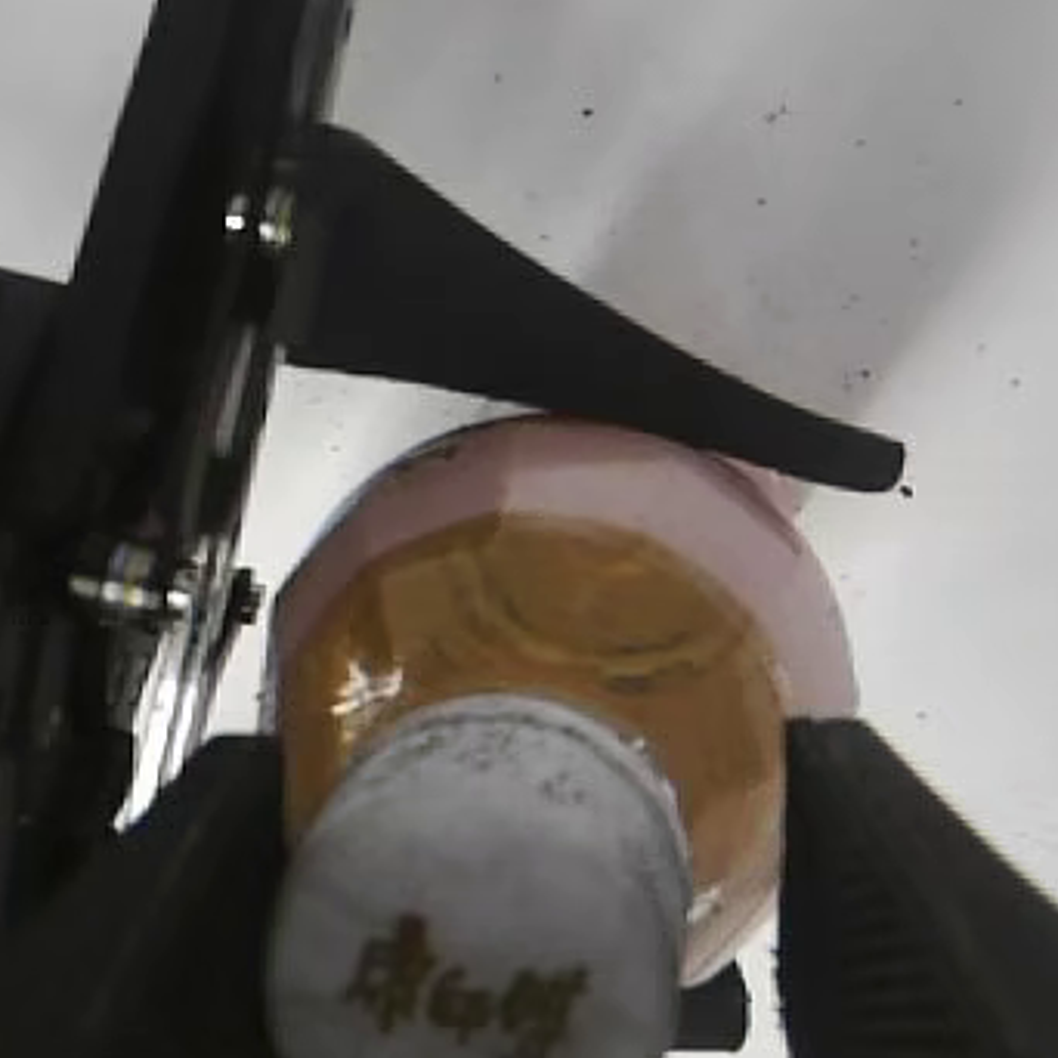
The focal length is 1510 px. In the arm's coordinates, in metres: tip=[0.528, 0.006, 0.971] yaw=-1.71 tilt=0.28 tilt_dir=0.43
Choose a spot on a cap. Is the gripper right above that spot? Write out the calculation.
Cap: pixel (471, 972)
Where the gripper would land: (537, 842)
Offset right in the picture ≈ -0.001 m
Offset up in the picture ≈ 0.001 m
Picture right, in the arm's axes = (cos(yaw), sin(yaw)) = (cos(-1.71), sin(-1.71)) = (-0.139, -0.990)
Picture up, in the arm's axes = (-sin(yaw), cos(yaw)) = (0.990, -0.139)
Move = offset right × picture right + offset up × picture up = -0.001 × (-0.139, -0.990) + 0.001 × (0.990, -0.139) = (0.001, 0.001) m
Goal = tip + move = (0.528, 0.006) + (0.001, 0.001) = (0.529, 0.007) m
Distance to move = √(0.001² + 0.001²) = 0.001 m
Lined up (within 0.02 m)? 0.001 < 0.02, so yes
